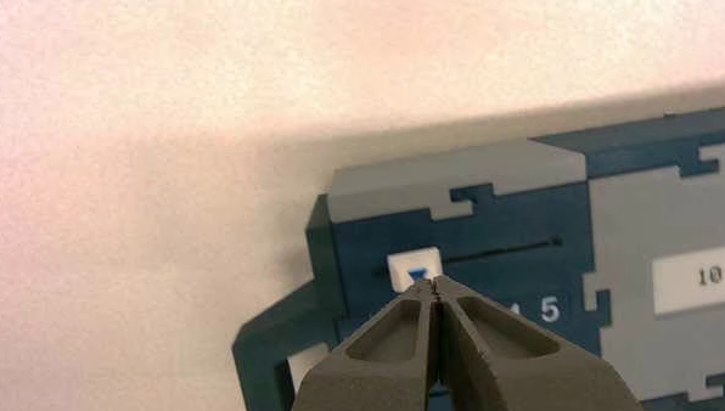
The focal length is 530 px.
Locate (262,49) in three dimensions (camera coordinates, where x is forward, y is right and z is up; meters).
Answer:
(0.270, -0.050, 0.079)

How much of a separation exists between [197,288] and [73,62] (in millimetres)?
130

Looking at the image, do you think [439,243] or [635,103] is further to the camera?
[635,103]

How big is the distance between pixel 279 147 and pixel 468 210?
0.398 ft

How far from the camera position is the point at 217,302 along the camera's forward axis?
0.295m

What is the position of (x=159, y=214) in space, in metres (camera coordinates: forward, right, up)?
(0.286, -0.106, -0.005)

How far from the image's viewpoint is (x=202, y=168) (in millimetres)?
281

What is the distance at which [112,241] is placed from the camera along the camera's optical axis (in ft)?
0.946

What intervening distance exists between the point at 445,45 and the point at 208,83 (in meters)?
0.122

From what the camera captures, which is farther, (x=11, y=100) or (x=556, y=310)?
(x=11, y=100)

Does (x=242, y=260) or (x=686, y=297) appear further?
(x=242, y=260)

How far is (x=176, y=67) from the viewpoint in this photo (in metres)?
0.271

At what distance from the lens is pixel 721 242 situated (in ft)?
0.662

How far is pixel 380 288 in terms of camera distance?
7.98 inches

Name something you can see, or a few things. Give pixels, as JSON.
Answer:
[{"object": "top slider", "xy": [416, 272]}]

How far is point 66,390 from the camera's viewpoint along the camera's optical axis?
305 mm

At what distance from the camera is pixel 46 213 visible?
285 millimetres

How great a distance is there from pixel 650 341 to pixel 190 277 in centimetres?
22.8
